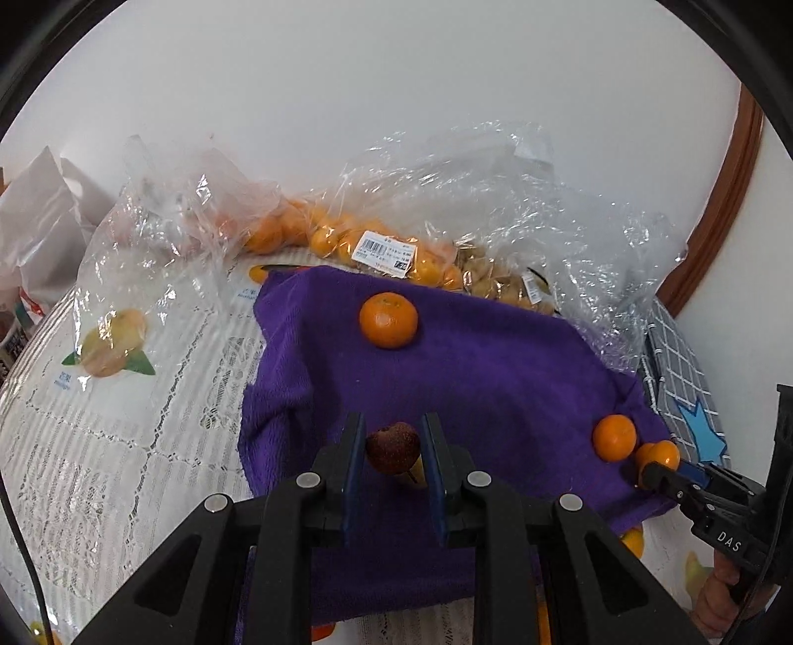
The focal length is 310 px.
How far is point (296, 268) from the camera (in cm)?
27.5
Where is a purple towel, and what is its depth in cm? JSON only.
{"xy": [516, 388], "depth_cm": 23.2}
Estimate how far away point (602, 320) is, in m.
0.29
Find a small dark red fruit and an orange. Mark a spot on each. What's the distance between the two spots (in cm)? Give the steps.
Small dark red fruit: at (395, 446), depth ≈ 11.1 cm
Orange: at (389, 316), depth ≈ 20.8 cm
Difference in the image plane ≈ 5.7 cm
Depth difference = 20.8 − 11.1 = 9.7 cm
Total distance = √(difference in the image plane² + depth difference²) = √(5.7² + 9.7²) = 11.3 cm
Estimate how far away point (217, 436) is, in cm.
14.0
